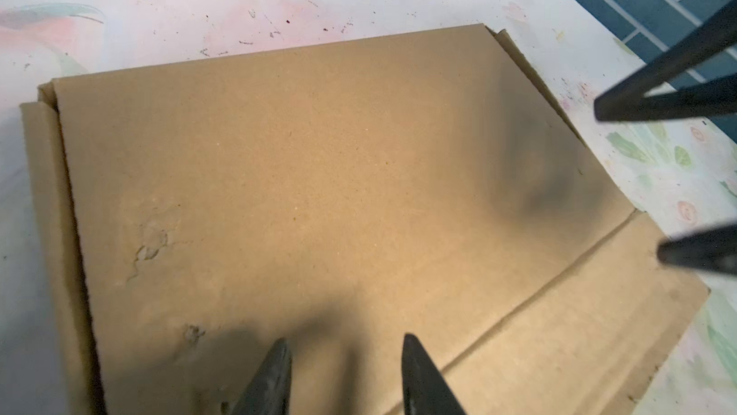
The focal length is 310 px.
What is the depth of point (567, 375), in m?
0.13
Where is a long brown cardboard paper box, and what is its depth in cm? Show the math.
Location: (338, 197)
Edges: (51, 284), (634, 210)
Size in pixels = sqrt((634 - 51)^2 + (284 - 210)^2) = 588 px
Real size: about 28.6 cm
Distance from the camera = focal length * real size / size in pixels = 310 * 28.6 / 588 = 15.1 cm
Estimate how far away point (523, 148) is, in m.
0.19
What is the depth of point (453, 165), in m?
0.17
